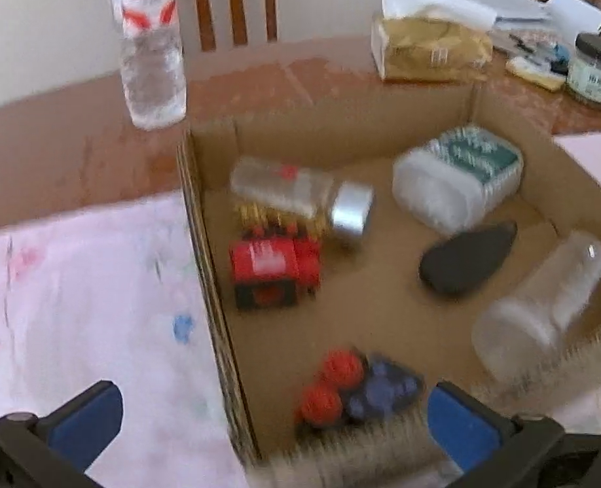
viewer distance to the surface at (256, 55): 585 millimetres.
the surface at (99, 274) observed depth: 321 millimetres.
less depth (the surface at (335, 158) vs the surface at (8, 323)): The surface at (8, 323).
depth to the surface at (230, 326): 273 millimetres.
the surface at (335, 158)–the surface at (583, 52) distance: 365 millimetres.
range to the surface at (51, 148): 452 millimetres.
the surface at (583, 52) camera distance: 480 millimetres.
